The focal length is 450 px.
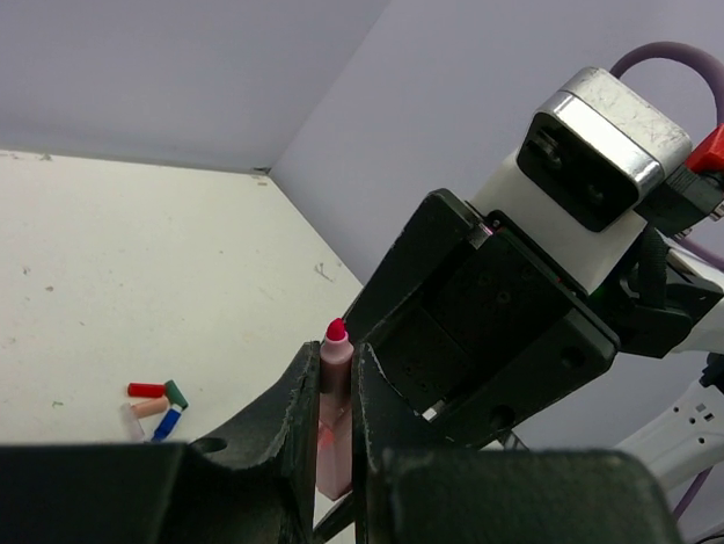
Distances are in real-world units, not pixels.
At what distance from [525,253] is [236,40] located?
666mm

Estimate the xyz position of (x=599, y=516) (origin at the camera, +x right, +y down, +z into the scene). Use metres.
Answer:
(0.016, 0.017, 0.030)

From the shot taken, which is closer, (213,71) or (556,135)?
(556,135)

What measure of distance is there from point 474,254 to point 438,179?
2.318 feet

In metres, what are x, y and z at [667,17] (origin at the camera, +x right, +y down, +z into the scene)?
(0.453, -0.376, 0.656)

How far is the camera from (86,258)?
1.620ft

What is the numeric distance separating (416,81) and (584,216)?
768mm

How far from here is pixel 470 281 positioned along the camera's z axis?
16.9 cm

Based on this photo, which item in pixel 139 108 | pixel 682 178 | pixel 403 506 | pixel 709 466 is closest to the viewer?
pixel 403 506

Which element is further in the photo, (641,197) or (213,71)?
(213,71)

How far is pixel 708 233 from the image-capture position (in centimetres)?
64.8

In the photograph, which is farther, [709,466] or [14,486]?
[709,466]

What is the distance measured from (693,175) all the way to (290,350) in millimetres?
530

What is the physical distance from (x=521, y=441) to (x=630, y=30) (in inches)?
28.08

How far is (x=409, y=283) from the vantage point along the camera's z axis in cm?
17.0

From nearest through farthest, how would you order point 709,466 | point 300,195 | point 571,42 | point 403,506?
1. point 403,506
2. point 709,466
3. point 571,42
4. point 300,195

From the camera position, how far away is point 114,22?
1.771ft

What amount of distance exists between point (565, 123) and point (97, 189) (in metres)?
0.60

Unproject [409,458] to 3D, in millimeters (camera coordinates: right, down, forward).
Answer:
(4, 14, 33)

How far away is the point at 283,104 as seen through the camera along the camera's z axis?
2.853 ft

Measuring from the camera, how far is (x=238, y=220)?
0.75 meters

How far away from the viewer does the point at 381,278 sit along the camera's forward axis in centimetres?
17.5

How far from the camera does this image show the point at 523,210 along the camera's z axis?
167mm
